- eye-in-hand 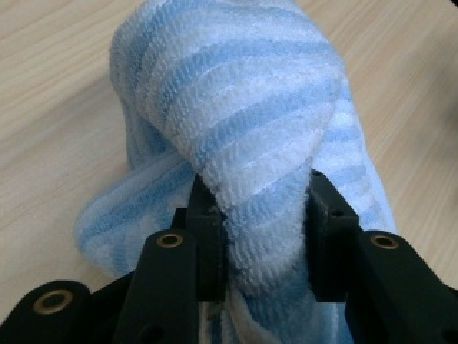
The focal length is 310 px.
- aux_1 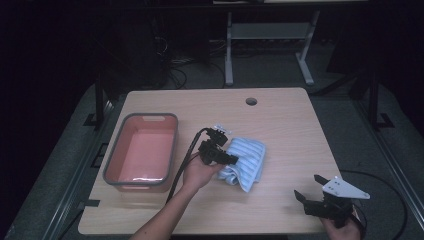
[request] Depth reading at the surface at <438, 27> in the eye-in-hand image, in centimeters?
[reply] 29.8 cm
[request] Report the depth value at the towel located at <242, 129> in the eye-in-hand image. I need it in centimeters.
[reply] 8.2 cm
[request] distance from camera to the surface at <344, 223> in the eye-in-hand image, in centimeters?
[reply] 7.5 cm
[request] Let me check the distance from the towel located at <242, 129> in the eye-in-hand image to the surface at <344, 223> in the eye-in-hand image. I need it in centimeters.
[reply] 3.4 cm
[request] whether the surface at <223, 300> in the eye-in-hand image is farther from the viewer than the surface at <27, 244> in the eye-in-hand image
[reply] nope
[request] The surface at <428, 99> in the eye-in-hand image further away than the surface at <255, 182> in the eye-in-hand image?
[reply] yep
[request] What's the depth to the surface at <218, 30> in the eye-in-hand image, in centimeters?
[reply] 8.5 cm
